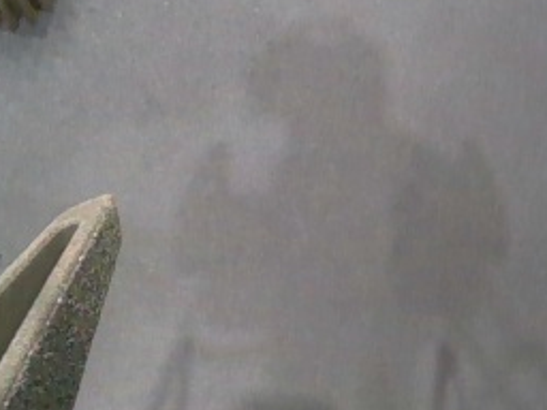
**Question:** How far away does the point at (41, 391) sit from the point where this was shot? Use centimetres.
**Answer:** The camera is 9.2 centimetres from the point at (41, 391).

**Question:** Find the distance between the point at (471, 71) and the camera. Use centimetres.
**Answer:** Maybe 29.7 centimetres.

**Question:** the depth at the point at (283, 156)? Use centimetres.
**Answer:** About 28.5 centimetres.

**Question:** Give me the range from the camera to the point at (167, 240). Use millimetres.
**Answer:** Roughly 275 millimetres.

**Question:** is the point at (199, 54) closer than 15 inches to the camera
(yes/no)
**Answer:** Yes

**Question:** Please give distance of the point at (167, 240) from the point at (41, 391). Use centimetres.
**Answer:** approx 18.4 centimetres

